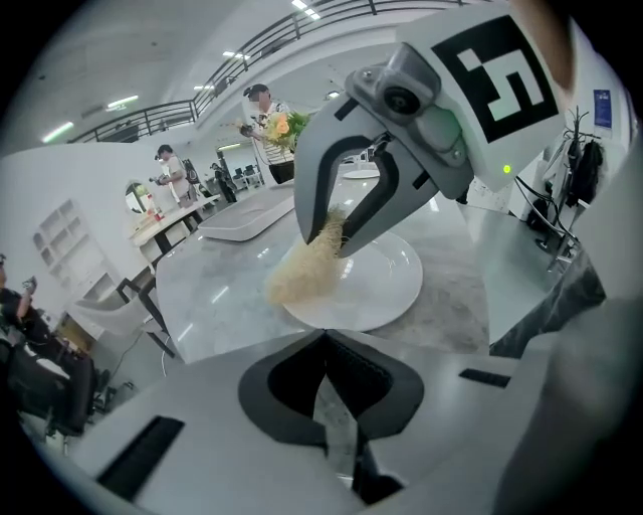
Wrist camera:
> I need to know if the surface at <246, 356> is closer than 200 millimeters to the camera.
[A] Yes
[B] No
A
> How much distance separates the camera from the surface at <259, 218>?
[A] 268 millimeters
[B] 584 millimeters
A
> From where the camera sits, does the surface at <200, 170> lie nearer than the surface at <202, 345>?
[A] Yes
[B] No
B
> If you stretched a string from the surface at <442, 208> straight to the surface at <202, 345>, how long would it be?
[A] 287 millimeters
[B] 418 millimeters
B
